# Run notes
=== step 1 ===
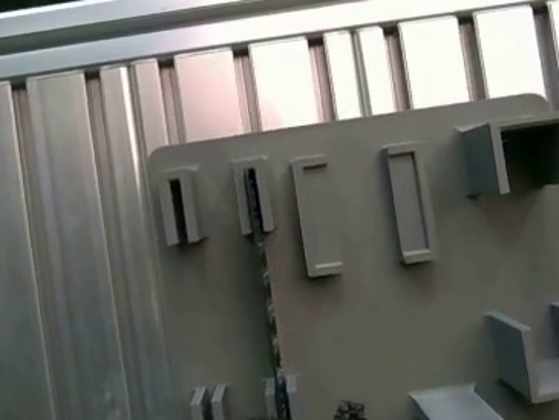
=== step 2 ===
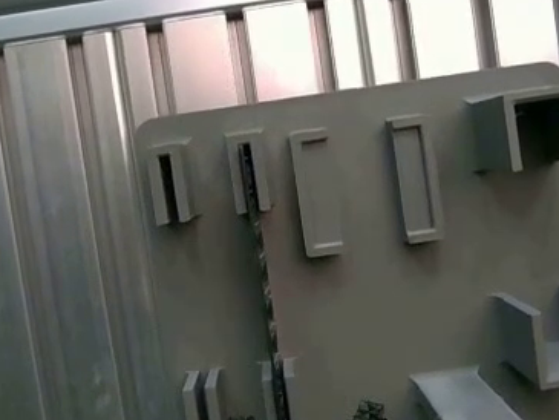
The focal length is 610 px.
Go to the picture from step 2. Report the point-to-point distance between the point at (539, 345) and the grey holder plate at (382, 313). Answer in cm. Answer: 7.1 centimetres
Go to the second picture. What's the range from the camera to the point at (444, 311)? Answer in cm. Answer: 30.1 centimetres
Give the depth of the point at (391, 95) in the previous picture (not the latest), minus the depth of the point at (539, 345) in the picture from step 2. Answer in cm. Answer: 5.5 centimetres
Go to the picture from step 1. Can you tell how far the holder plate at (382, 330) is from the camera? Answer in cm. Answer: 31.3 centimetres
